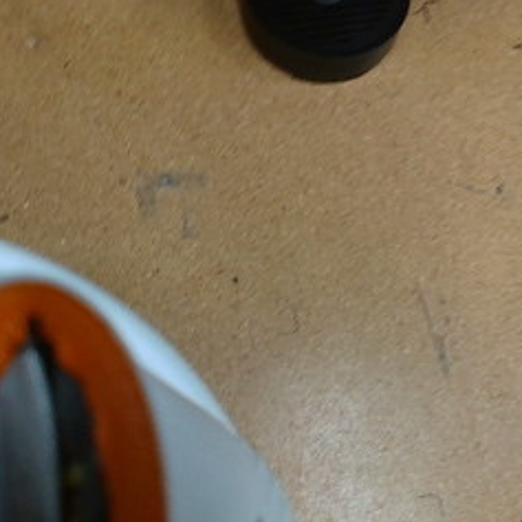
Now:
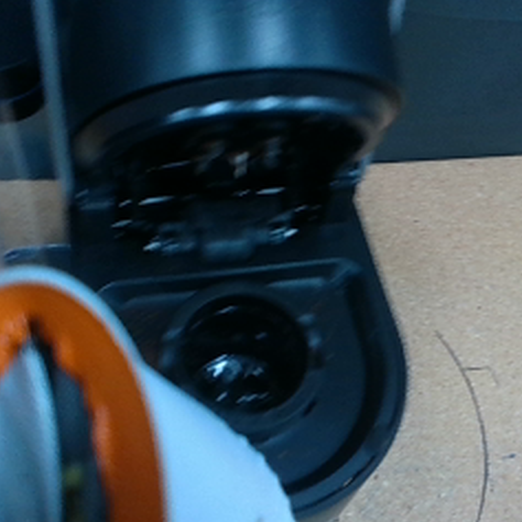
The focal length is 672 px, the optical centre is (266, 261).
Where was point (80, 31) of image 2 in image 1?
out of view
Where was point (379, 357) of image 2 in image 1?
out of view
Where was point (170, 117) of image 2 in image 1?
out of view
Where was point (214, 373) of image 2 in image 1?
out of view
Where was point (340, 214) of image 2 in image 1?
out of view
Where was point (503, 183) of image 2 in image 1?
out of view
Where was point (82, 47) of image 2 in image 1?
out of view
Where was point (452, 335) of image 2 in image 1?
out of view
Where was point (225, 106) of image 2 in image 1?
out of view
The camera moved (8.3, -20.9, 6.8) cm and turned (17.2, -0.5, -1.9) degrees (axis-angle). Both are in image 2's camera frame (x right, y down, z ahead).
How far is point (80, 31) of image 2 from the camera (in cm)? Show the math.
In image 1: out of view, so can't triangulate
Depth ≈ 19.2 cm
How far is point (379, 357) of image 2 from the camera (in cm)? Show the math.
In image 1: out of view, so can't triangulate
Depth ≈ 24.6 cm
